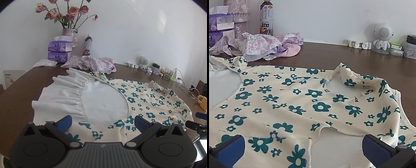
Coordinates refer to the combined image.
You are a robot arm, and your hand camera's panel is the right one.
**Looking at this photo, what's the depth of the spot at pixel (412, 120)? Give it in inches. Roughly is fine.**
It's roughly 12 in from the lens.

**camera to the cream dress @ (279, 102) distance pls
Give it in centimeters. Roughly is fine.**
Its depth is about 32 cm.

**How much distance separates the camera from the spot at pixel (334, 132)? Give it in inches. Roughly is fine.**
Looks like 10 in.

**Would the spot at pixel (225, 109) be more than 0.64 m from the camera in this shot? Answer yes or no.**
No

